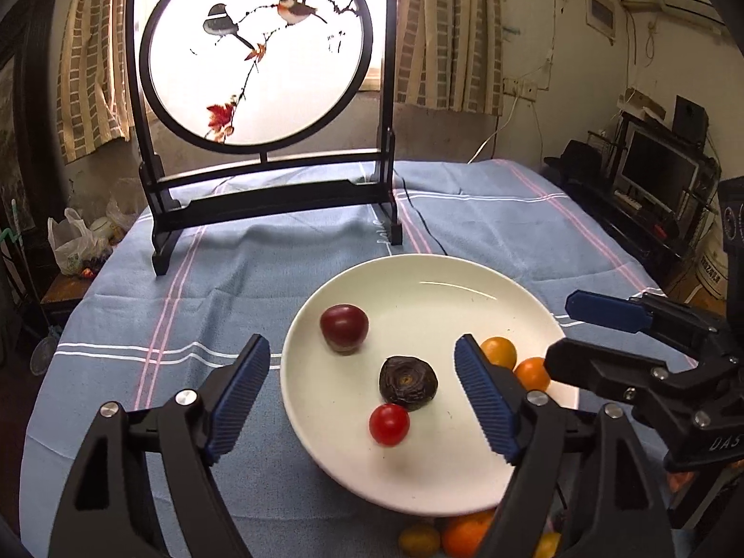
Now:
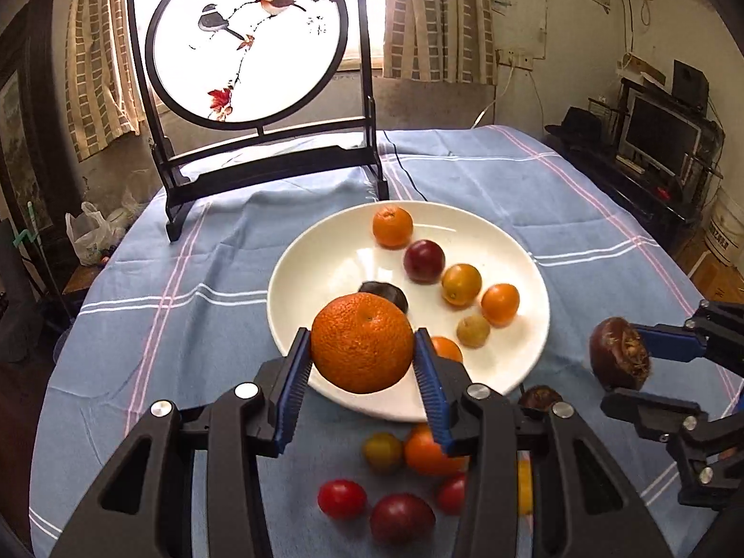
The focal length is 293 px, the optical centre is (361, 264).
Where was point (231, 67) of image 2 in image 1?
[236, 80]
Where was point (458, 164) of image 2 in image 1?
[470, 205]
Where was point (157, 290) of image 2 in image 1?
[143, 339]
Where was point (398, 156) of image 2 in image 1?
[407, 192]
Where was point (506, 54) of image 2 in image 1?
[511, 83]
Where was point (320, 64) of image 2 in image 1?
[337, 86]
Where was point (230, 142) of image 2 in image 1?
[229, 167]
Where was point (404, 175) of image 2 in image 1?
[416, 216]
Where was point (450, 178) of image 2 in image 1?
[465, 222]
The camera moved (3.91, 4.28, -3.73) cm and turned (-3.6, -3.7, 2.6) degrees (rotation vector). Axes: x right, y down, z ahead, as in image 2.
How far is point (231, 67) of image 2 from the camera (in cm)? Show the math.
Same point in image 1: (236, 80)
Lens distortion: too large to triangulate
Depth by eye ≈ 31.7 cm
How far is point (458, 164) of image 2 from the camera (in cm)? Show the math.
Same point in image 1: (470, 205)
Lens distortion: too large to triangulate
Depth by eye ≈ 51.1 cm
